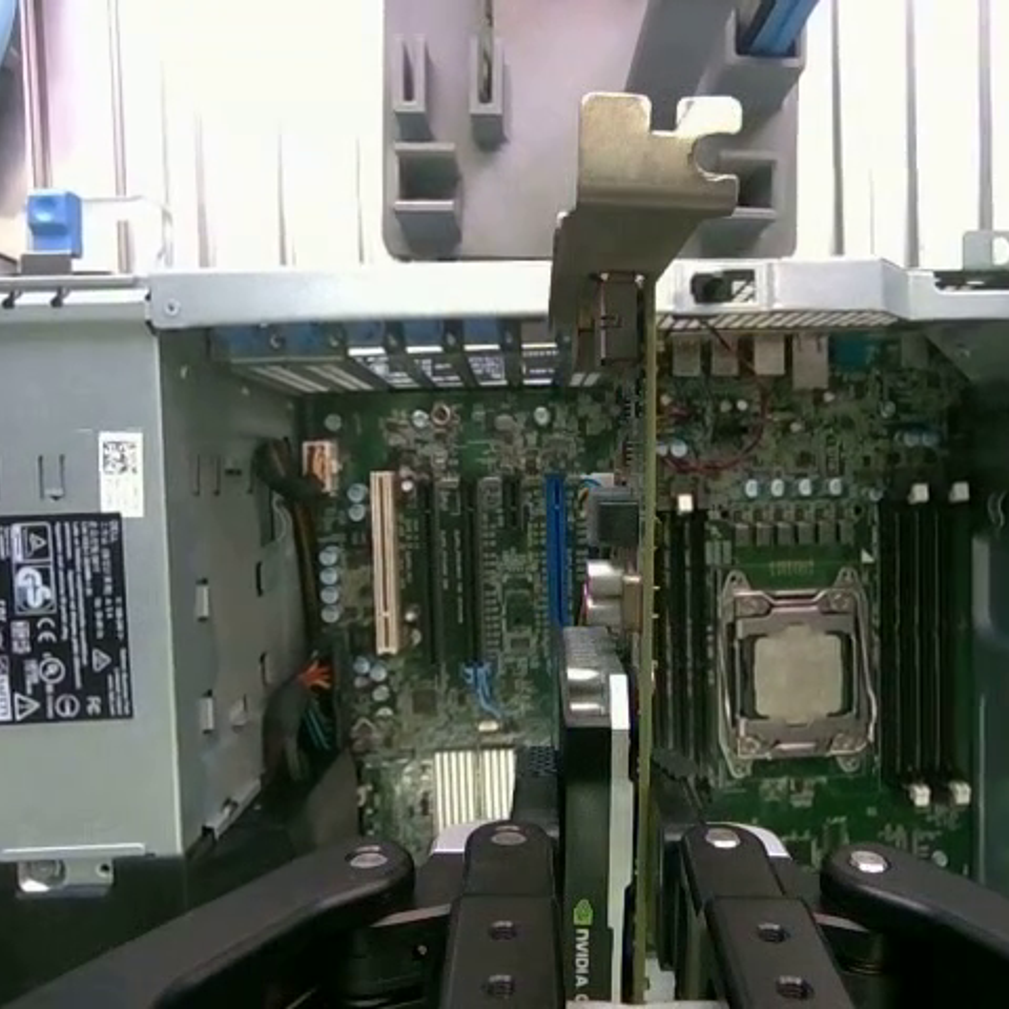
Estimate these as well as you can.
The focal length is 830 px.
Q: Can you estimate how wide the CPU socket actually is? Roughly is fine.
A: 8 centimetres.
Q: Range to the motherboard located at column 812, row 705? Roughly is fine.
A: 40 centimetres.
